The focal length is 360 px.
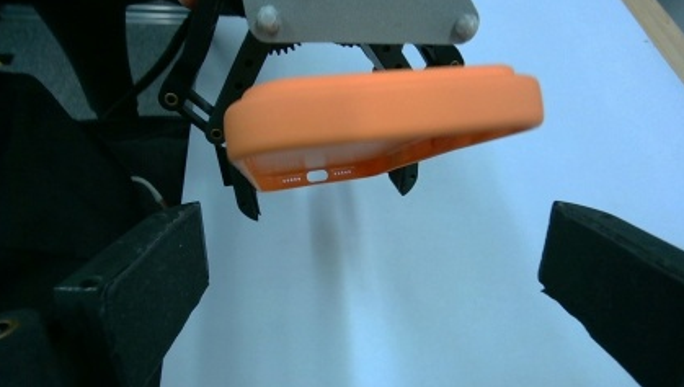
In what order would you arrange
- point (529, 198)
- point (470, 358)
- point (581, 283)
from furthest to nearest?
point (529, 198), point (470, 358), point (581, 283)

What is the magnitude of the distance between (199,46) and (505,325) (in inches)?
9.44

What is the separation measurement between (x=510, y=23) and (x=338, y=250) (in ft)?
1.10

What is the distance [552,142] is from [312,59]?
232 millimetres

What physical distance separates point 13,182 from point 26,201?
0.059 ft

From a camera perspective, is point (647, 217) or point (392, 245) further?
point (647, 217)

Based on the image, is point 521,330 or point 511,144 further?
point 511,144

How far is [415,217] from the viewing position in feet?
0.87

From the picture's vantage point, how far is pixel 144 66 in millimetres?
1175

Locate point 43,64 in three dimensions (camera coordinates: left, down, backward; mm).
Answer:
(969, -419, -1137)

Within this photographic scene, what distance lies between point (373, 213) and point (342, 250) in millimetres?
38

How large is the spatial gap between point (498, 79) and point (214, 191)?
222 mm

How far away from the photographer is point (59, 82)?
1109 millimetres

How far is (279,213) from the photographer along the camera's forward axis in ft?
0.83

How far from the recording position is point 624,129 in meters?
0.34

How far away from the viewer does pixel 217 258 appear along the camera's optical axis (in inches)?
9.17

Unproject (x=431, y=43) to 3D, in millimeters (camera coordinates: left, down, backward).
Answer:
(-25, -41, -97)

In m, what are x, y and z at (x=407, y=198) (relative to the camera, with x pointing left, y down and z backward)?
(-0.050, 0.004, -0.273)

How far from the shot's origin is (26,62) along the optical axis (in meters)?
1.13

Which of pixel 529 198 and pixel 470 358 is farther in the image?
pixel 529 198

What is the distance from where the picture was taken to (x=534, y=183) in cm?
29.4

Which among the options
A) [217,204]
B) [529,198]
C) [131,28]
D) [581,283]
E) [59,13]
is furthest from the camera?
[131,28]

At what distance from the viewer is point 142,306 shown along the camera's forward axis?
6.6cm
